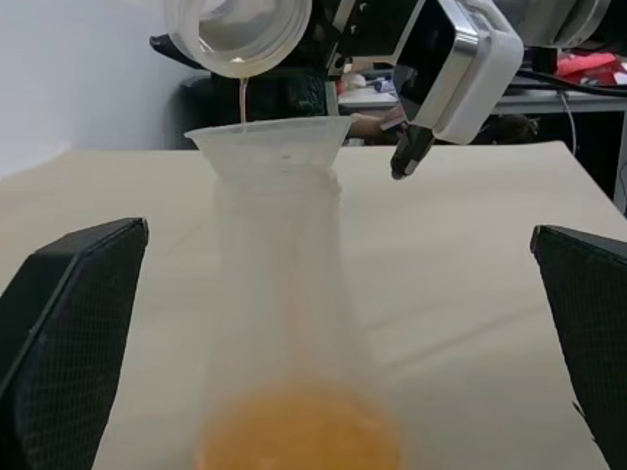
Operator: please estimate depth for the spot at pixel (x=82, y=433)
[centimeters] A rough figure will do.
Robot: 7 centimeters
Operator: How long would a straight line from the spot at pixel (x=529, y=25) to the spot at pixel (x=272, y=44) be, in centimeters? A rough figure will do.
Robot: 15 centimeters
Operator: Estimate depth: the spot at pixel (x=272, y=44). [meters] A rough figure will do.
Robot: 0.22 meters
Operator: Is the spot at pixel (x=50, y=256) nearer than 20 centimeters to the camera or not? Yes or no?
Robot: yes
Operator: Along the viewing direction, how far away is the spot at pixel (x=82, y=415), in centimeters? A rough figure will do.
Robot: 7 centimeters
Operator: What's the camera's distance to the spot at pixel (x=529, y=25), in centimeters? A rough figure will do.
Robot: 29 centimeters
